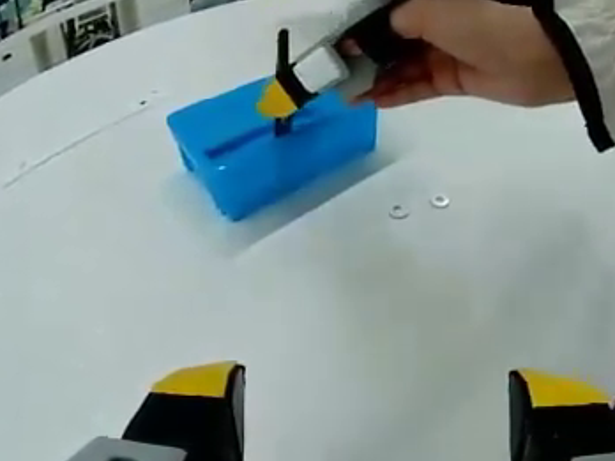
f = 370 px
- Does pixel 354,412 lie farther from the camera than pixel 607,191? (yes/no)
= No
- Tell me the depth offset from pixel 258,175 to pixel 136,50. Give it in inches. No need to be exact.
= 16
- From where the camera stands, is pixel 548,136 or pixel 587,0 closer?
= pixel 587,0
